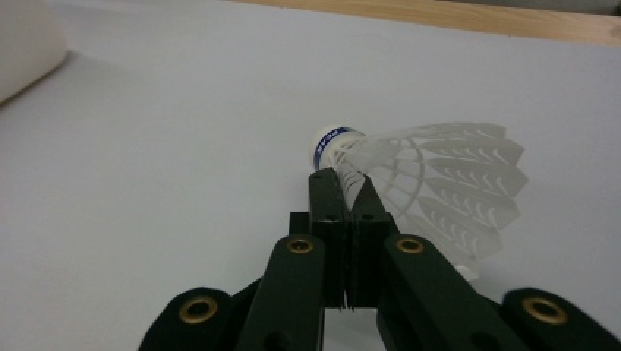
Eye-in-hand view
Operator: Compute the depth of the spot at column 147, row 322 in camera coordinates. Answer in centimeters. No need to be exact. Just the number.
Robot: 13
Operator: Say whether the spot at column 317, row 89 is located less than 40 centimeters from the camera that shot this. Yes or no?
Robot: Yes
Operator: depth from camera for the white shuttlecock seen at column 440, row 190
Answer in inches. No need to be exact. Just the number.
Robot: 5
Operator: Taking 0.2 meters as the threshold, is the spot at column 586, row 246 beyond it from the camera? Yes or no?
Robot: No
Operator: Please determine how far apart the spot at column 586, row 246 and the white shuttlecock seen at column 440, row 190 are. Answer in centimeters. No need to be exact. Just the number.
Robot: 7
